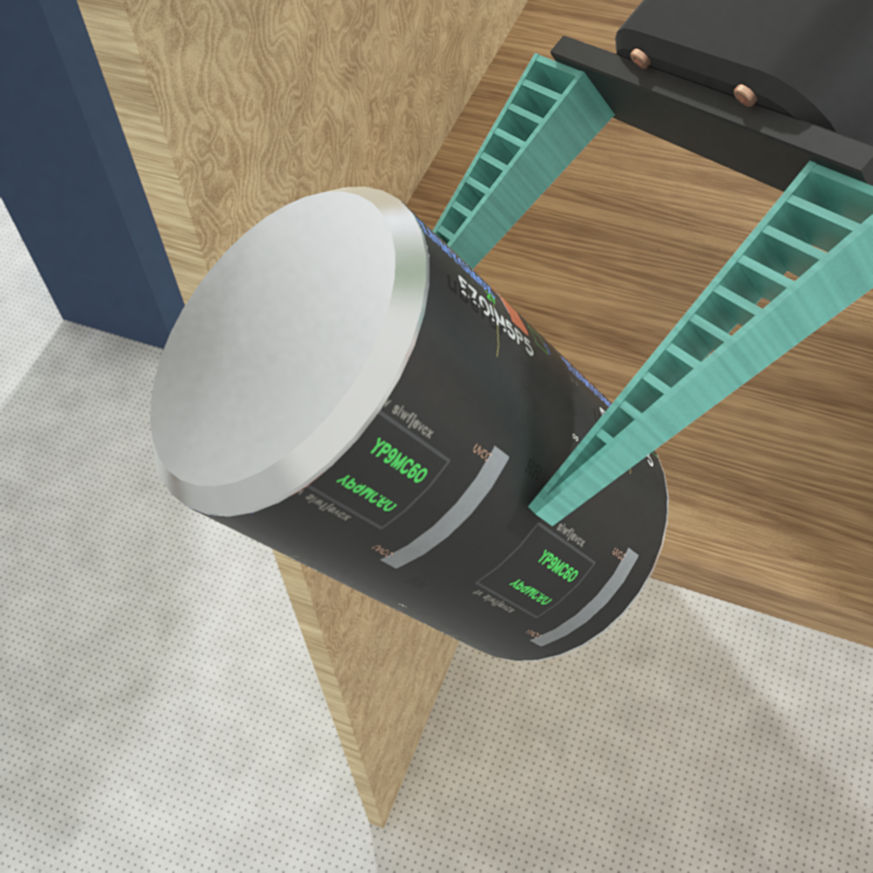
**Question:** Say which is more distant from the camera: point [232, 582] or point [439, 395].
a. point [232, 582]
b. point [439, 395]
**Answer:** a

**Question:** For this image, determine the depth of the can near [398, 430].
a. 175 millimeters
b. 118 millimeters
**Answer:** a

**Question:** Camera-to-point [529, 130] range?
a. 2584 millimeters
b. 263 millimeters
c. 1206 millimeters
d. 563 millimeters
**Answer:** b

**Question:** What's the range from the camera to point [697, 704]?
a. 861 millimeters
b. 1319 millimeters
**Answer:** b

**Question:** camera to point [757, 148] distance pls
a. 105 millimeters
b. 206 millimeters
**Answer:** b

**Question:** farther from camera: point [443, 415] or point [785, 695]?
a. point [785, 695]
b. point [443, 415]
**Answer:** a

